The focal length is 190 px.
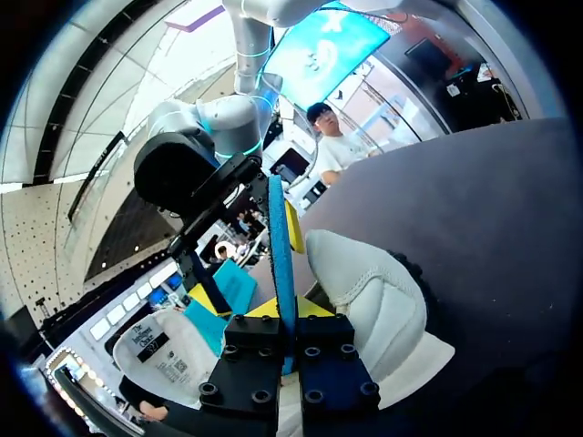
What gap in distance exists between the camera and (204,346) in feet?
0.40

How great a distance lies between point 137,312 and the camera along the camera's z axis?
4.38 meters

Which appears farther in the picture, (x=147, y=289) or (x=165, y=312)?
(x=147, y=289)

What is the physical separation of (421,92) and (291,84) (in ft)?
3.60

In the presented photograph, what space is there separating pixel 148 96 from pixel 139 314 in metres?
6.69

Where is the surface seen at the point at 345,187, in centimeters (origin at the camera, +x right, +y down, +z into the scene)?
(20.0, -12.9, 66.5)

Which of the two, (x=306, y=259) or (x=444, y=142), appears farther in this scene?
(x=306, y=259)

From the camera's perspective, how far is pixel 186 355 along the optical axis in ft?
0.37

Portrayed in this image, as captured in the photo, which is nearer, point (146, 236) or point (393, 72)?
point (393, 72)

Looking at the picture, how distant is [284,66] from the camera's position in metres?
1.22

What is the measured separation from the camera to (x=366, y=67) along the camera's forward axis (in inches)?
73.22

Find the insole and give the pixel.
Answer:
(280, 219)

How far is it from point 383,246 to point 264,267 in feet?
1.97

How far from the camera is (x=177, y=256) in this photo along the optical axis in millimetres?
175

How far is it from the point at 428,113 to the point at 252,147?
5.689 ft

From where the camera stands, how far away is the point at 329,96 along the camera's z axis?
1.28m

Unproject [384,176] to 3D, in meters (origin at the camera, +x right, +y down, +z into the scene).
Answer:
(0.230, -0.113, 0.417)

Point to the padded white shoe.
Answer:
(364, 291)

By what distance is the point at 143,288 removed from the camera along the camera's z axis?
502.9 cm
